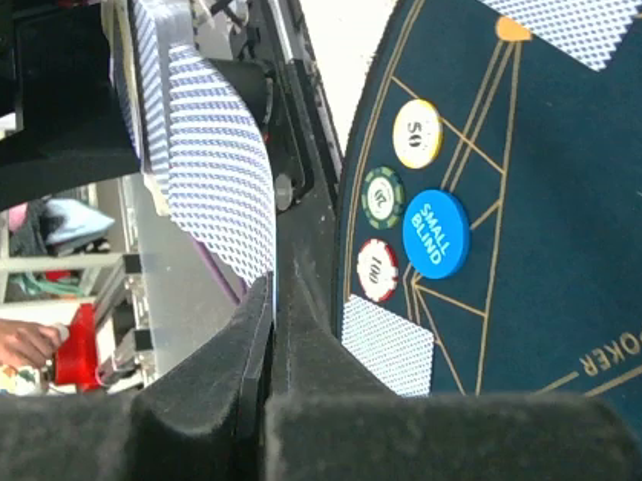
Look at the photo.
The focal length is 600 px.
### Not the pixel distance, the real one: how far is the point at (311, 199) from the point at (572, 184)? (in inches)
Around 9.4 in.

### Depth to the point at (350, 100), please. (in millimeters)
Roughly 422 mm from the viewpoint.

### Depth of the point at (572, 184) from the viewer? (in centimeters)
Its depth is about 27.0 cm.

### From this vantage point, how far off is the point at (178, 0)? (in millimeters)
About 161 mm.

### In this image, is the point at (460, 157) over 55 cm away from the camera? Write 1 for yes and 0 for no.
0

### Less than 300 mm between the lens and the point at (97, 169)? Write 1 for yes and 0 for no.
1

